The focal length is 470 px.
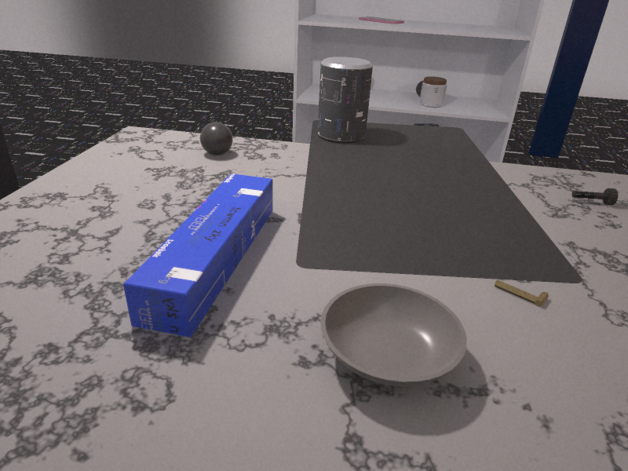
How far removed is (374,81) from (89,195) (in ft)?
5.374

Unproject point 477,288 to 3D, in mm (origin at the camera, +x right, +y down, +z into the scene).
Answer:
(136, 44, 388)

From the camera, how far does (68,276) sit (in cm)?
37.7

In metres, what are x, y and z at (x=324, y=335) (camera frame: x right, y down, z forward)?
(0.007, 0.063, 0.295)

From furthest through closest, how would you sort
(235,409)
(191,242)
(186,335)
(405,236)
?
(405,236)
(191,242)
(186,335)
(235,409)

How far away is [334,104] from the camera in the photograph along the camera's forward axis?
0.659 meters

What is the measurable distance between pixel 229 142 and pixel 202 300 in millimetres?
326

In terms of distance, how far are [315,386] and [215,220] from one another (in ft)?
0.553

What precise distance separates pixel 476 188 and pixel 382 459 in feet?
1.302

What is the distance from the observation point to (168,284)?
1.020 feet

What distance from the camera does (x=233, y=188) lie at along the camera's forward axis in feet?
1.468

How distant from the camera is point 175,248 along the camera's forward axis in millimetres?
350

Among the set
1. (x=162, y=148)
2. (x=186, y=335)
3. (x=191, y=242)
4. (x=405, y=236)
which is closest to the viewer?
(x=186, y=335)

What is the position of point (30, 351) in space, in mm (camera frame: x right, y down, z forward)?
(-185, 76, 305)

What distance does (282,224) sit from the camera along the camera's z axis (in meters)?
0.467

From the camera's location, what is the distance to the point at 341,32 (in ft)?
6.154

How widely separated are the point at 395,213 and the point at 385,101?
54.76 inches

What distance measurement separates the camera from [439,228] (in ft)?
1.560

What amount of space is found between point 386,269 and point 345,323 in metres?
0.093

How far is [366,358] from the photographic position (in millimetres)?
307

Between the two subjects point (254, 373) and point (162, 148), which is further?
point (162, 148)

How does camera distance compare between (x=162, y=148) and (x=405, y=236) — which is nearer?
(x=405, y=236)
